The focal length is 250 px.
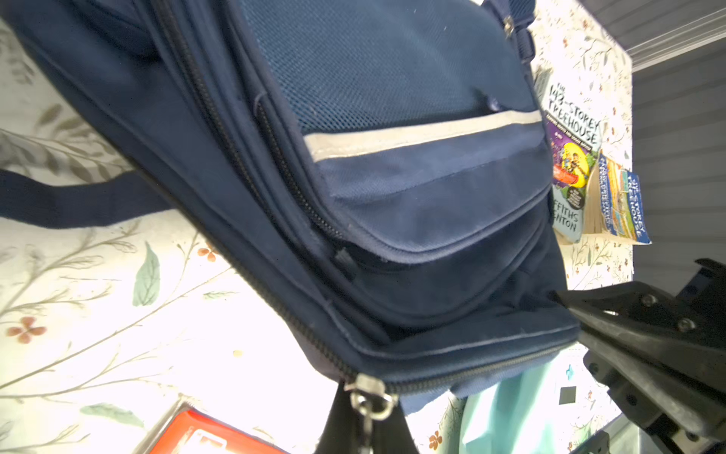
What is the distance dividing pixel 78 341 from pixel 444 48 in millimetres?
247

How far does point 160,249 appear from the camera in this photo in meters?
0.154

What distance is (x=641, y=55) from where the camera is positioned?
1.864 ft

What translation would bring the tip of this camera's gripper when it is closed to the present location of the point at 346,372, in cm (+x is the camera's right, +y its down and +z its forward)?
(-0.5, -1.1, -2.2)

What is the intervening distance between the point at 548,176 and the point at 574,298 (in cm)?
8.0

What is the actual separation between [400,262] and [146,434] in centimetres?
18.4

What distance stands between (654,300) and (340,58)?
0.212 m

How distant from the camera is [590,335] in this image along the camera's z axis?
0.135 meters

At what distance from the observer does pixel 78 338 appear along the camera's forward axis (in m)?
0.136

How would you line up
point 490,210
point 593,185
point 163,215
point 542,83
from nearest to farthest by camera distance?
point 490,210
point 163,215
point 542,83
point 593,185

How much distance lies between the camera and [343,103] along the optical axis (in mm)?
92

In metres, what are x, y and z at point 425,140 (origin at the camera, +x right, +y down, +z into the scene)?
(0.027, -0.034, 0.109)

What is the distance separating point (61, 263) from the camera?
0.438ft

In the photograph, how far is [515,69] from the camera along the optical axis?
0.183m

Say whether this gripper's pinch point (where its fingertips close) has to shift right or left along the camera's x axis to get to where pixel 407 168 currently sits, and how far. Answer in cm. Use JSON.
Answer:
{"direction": "right", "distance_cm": 1.8}

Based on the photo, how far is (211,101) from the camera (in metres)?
0.081

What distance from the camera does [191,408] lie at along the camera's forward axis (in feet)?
0.526

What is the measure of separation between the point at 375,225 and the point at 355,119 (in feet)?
0.122

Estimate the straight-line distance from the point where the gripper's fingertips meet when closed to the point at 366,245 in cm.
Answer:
4.5

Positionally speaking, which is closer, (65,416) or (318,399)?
(65,416)

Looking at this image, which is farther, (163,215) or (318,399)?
(318,399)

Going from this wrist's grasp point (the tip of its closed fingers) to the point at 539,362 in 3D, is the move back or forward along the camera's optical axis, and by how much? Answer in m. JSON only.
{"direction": "forward", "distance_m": 0.023}

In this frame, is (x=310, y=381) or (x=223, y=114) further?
(x=310, y=381)

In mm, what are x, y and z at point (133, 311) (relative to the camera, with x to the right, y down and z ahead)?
(-133, 47, 147)

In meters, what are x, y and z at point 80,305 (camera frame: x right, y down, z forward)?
(-0.152, 0.040, 0.137)

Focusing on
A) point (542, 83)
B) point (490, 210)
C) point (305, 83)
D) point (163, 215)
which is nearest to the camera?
point (305, 83)

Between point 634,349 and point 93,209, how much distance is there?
28.9 centimetres
